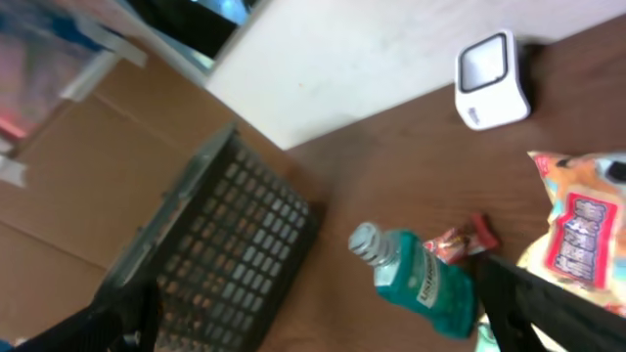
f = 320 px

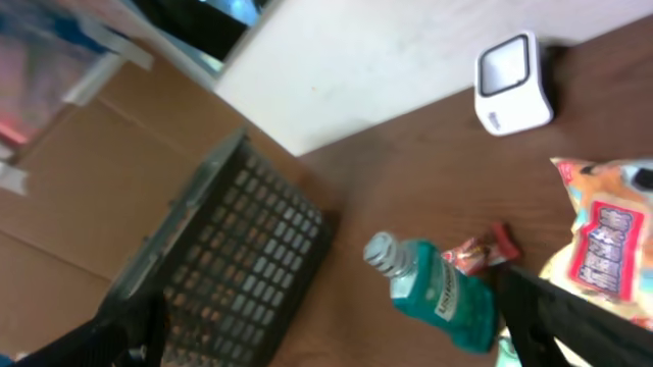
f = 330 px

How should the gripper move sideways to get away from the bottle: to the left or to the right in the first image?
left
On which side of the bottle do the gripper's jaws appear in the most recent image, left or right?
left
